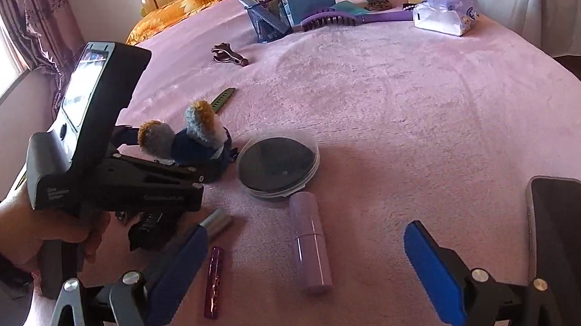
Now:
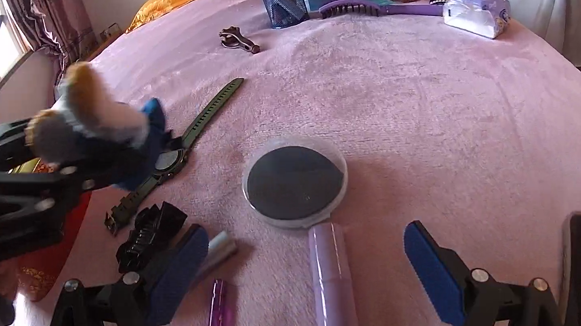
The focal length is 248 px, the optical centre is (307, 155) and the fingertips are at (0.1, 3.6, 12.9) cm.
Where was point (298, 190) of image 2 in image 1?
[279, 170]
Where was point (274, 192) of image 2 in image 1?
[260, 172]
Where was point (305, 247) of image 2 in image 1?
[287, 215]
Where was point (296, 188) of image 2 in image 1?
[278, 168]
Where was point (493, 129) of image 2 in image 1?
[452, 113]
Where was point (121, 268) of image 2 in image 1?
[132, 245]
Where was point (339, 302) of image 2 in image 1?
[313, 253]
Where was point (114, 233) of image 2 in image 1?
[124, 222]
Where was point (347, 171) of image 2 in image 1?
[318, 152]
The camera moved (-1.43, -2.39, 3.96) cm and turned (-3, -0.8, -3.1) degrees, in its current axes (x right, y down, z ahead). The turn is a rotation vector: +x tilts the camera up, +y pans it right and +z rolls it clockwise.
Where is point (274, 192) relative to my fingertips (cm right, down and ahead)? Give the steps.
In image 1: (260, 172)
Lens distortion: small
Corrected for the turn = (260, 172) rotated by (3, 0.8, 3.1) degrees = (263, 157)
Parallax in y = 157 - 192 = -35 px
Pixels from centre = 157 - 155 = 2 px
Depth = (focal length · move down - pixels from centre · move ahead) / parallax = (248 · (-2.39) - 2 · 3.96) / (-35) = (-592.72 - 7.92) / (-35) = -600.64 / (-35) = 17.2 cm
Right of the camera = (x - centre x) · depth / focal length = (274 - 307) · 17.2 / 248 = -2.3 cm
Down from the camera = (y - centre y) · depth / focal length = (192 - 155) · 17.2 / 248 = 2.6 cm
Offset = (right, down, depth) - fingertips = (-2.3, 2.6, 17.2) - (0.1, 3.6, 12.9) = (-2.4, -1.0, 4.3) cm
Is that point where the fingertips would close? no
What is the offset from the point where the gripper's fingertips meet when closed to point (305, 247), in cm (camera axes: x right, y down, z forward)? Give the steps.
In image 1: (287, 215)
Lens distortion: small
Corrected for the turn = (287, 215) rotated by (3, 0.8, 3.1) degrees = (288, 200)
Parallax in y = 200 - 247 = -47 px
Pixels from centre = 200 - 155 = 45 px
Depth = (focal length · move down - pixels from centre · move ahead) / parallax = (248 · (-2.39) - 45 · 3.96) / (-47) = (-592.72 - 178.2) / (-47) = -770.92 / (-47) = 16.4 cm
Right of the camera ≈ -0.2 cm
Down from the camera ≈ 6.4 cm
Offset = (right, down, depth) - fingertips = (-0.2, 6.4, 16.4) - (0.1, 3.6, 12.9) = (-0.3, 2.8, 3.5) cm
Is that point where the fingertips would close? no
